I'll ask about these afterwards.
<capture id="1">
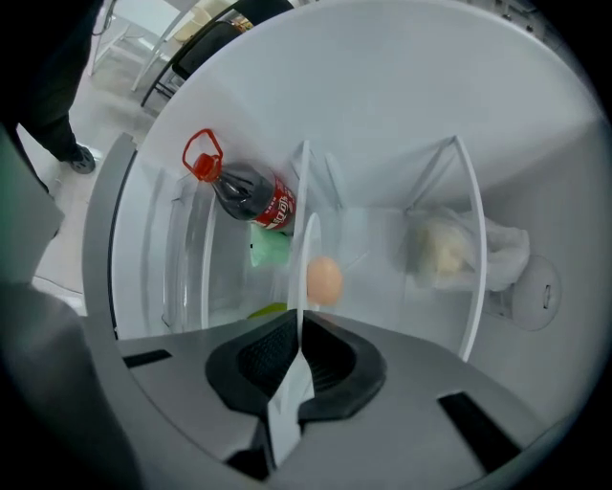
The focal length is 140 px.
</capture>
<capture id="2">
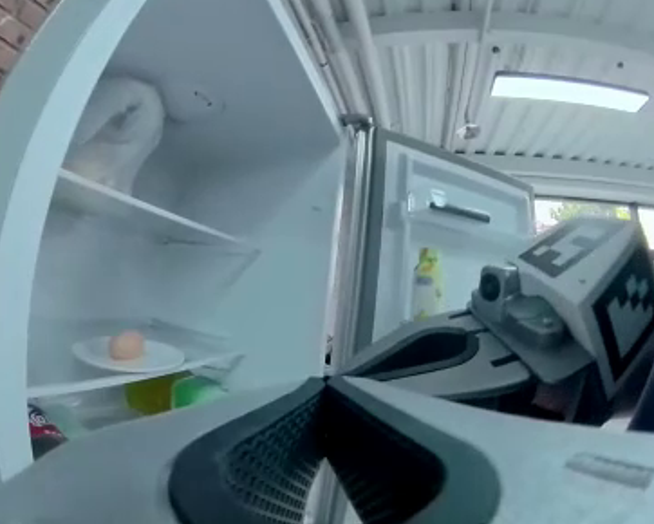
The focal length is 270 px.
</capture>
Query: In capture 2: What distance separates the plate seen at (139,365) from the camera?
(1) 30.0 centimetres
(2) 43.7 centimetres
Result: 1
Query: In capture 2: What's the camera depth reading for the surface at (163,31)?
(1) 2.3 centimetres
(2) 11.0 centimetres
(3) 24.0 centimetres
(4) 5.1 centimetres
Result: 3
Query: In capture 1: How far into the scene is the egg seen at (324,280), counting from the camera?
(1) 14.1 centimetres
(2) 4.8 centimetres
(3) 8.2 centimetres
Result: 1
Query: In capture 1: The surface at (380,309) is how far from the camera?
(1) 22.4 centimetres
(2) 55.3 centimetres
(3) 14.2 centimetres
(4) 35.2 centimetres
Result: 4
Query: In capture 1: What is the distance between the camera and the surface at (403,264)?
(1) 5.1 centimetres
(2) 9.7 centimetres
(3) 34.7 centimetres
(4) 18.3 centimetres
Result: 3
